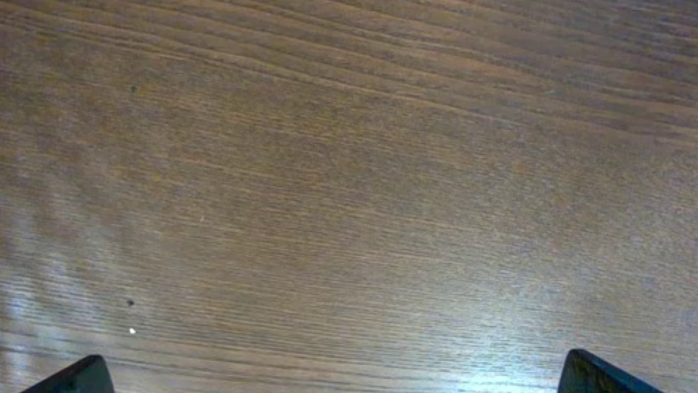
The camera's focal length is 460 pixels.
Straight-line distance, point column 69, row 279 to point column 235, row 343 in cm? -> 9.0
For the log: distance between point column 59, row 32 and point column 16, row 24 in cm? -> 1.9
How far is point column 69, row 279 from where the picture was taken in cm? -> 22.5
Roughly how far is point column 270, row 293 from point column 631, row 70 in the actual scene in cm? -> 19.9
